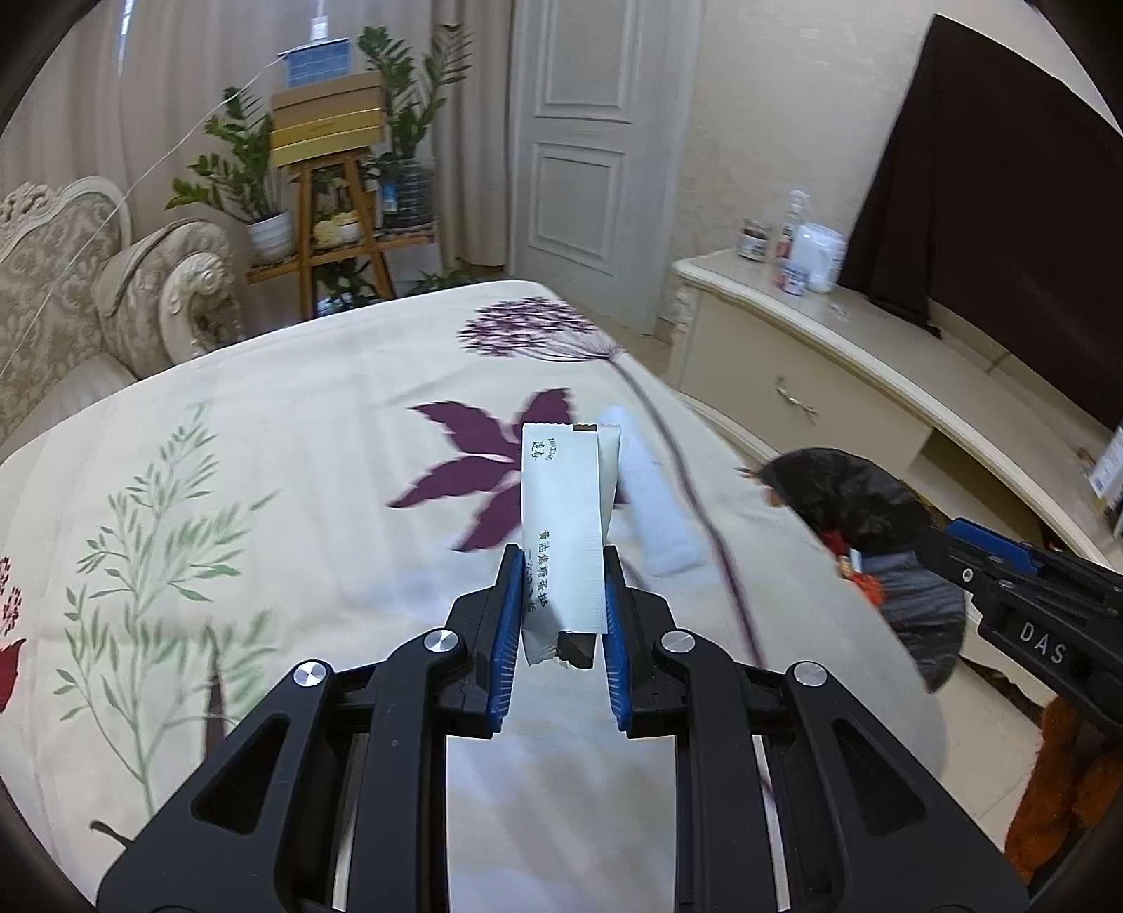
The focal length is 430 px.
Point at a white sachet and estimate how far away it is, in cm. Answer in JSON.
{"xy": [565, 506], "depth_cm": 12.6}
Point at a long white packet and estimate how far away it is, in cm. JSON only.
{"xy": [648, 491], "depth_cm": 21.2}
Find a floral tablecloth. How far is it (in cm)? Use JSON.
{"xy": [280, 457], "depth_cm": 21.9}
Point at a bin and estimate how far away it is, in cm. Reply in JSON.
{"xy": [842, 491], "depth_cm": 38.9}
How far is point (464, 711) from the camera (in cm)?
6.4
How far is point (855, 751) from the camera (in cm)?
4.7
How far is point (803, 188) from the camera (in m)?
0.99
